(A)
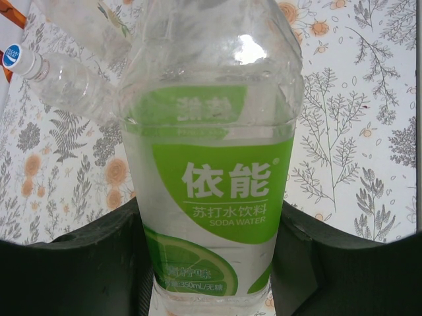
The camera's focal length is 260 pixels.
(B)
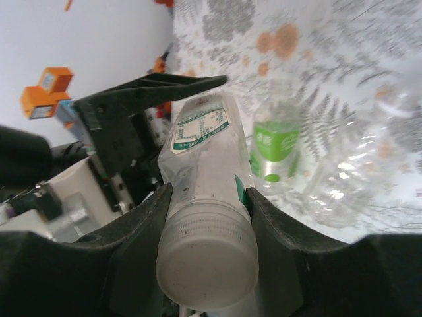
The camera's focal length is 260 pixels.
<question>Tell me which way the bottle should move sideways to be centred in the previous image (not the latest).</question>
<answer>Right.</answer>
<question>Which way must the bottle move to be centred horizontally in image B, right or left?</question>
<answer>Left.</answer>
